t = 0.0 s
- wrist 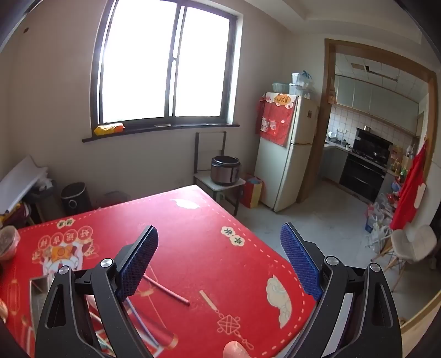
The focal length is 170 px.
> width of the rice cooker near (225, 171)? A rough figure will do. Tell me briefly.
Best guess: 26 cm.
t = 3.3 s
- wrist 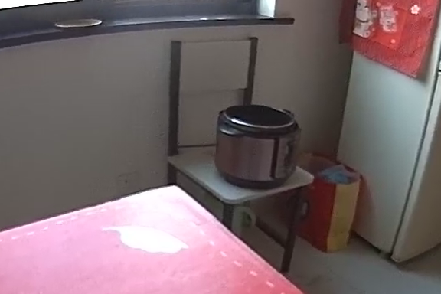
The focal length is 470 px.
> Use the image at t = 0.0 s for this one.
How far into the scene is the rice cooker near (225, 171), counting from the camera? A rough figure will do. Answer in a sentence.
It's roughly 148 cm from the lens.
